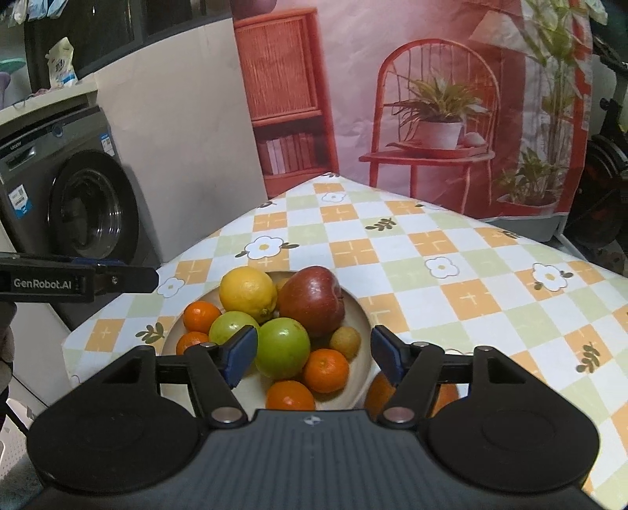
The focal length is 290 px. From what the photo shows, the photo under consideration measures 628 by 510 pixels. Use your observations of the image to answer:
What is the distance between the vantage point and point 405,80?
639 mm

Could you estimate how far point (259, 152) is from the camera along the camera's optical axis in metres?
0.74

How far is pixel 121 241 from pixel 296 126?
772 mm

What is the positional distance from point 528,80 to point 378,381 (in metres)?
1.00

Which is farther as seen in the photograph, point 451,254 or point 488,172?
point 488,172

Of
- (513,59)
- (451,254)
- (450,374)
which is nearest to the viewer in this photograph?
(450,374)

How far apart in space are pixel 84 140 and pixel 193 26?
56.9 cm

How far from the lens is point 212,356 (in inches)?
3.68

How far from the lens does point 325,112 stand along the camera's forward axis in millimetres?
687

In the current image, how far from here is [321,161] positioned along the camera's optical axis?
0.76 meters

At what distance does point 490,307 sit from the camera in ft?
0.86

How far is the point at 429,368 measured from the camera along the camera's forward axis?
76 millimetres

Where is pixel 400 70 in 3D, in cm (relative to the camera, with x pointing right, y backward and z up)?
(23.0, -62.3, 48.9)

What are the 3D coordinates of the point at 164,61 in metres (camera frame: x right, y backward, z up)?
(-0.546, -0.796, 0.726)

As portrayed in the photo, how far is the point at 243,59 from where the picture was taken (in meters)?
0.59

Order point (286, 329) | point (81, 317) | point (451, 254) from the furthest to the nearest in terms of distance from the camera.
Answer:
point (81, 317) > point (451, 254) > point (286, 329)

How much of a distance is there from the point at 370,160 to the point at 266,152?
28.8 cm

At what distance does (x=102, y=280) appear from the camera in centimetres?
13.8

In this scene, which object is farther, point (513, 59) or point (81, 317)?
point (81, 317)

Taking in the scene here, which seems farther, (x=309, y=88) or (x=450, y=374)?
(x=309, y=88)

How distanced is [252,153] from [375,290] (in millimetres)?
896

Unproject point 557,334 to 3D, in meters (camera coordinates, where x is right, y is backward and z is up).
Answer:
(0.252, -0.215, -0.079)

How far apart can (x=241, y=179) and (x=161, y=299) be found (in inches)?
33.49
